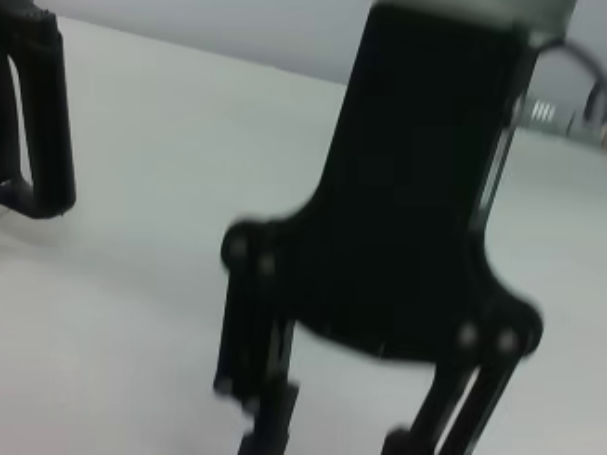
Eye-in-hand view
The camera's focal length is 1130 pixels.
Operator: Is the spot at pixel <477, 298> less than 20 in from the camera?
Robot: yep
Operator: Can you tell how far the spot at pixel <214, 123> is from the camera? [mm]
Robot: 728 mm
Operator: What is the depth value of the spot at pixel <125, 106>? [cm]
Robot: 72.8 cm
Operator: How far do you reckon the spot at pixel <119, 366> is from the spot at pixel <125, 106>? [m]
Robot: 0.323 m
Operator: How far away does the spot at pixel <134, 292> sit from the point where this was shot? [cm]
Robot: 49.5 cm
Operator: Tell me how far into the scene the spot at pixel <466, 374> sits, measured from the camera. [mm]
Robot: 308 mm
